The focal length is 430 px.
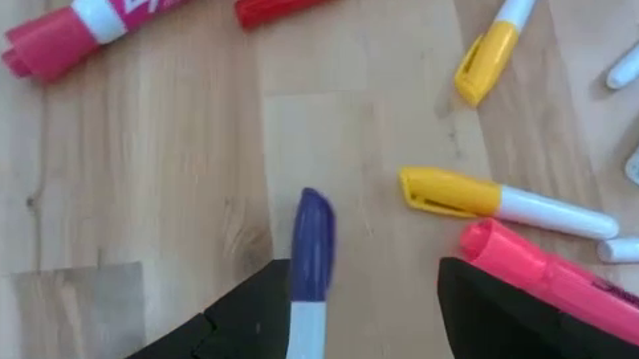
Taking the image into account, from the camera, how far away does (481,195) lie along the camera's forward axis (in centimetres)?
15.3

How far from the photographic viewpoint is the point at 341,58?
0.574 ft

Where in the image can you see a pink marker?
(566, 293)

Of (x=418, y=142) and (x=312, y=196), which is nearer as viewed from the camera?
(x=312, y=196)

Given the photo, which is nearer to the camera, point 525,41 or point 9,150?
point 9,150

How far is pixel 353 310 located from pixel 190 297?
0.055 m

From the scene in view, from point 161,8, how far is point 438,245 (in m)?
0.134

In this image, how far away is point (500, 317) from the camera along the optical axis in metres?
0.074

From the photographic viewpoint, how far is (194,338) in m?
0.064

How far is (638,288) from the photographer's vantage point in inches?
6.32

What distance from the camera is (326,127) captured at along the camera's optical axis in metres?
0.165

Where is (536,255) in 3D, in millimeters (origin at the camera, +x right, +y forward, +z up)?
(75, 145, -26)

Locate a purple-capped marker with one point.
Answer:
(306, 281)

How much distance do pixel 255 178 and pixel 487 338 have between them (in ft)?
0.326

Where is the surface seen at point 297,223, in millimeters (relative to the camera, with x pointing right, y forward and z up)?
(-7, 146, -15)

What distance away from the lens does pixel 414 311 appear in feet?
0.486

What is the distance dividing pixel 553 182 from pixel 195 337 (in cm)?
15.7

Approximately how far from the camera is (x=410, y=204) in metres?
0.157

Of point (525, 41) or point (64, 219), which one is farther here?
point (525, 41)
